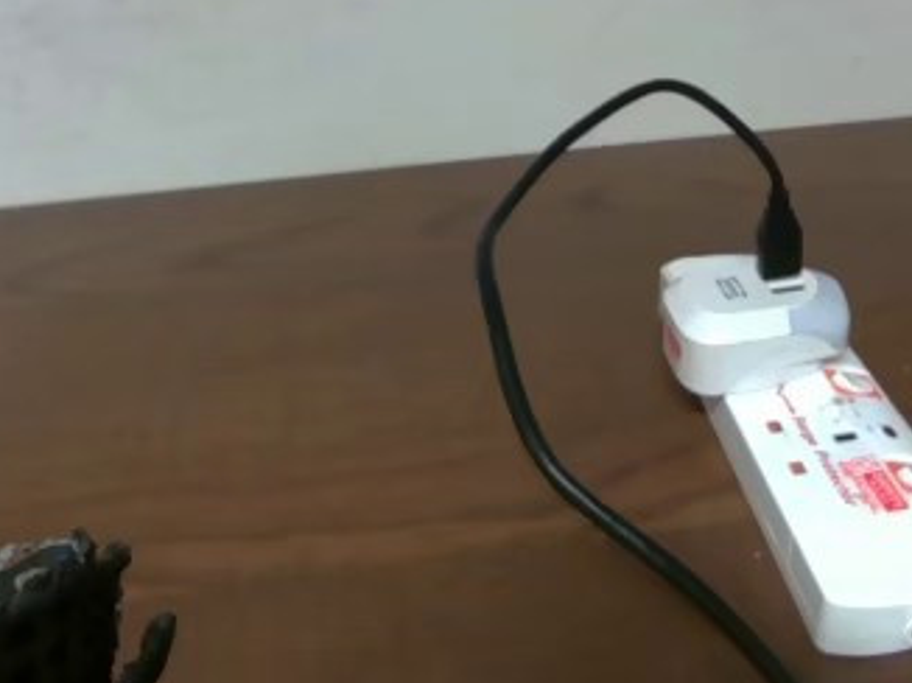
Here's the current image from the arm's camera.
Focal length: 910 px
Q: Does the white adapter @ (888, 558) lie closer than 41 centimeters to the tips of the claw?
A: yes
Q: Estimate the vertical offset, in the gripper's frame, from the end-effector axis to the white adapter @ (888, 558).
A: 12.1 centimeters down
